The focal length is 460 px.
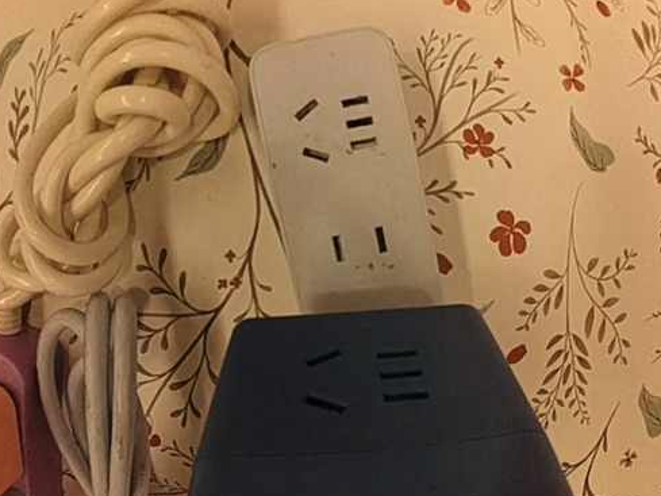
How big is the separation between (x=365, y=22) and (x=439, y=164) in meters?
0.059

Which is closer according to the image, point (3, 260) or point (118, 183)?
point (3, 260)

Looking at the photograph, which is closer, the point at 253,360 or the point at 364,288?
the point at 253,360

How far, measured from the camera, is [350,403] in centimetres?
7.5

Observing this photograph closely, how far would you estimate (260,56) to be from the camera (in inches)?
5.07

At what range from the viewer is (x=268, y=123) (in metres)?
0.132

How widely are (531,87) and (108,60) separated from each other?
0.144 m

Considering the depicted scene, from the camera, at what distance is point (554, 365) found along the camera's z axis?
0.168 m

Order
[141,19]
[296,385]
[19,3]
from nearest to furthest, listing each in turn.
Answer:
1. [296,385]
2. [141,19]
3. [19,3]

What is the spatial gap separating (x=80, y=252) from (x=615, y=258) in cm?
19.6

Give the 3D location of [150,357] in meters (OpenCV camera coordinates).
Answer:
(-0.070, 0.041, 0.166)

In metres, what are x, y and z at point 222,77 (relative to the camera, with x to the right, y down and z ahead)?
(-0.031, -0.049, 0.124)

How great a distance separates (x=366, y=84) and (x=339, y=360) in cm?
8.2

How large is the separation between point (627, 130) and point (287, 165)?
0.138 m

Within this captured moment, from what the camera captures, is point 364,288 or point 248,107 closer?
point 364,288

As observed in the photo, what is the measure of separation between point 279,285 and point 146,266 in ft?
0.166

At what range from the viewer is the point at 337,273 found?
13.5 centimetres

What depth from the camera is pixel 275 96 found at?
0.130 m

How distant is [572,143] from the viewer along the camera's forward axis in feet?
0.519

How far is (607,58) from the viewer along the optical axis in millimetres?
154

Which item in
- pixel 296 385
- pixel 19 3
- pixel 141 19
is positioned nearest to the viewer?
pixel 296 385

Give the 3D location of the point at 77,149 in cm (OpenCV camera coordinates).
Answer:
(-7.6, -3.0, 12.3)

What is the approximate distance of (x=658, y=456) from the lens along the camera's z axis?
0.175 metres
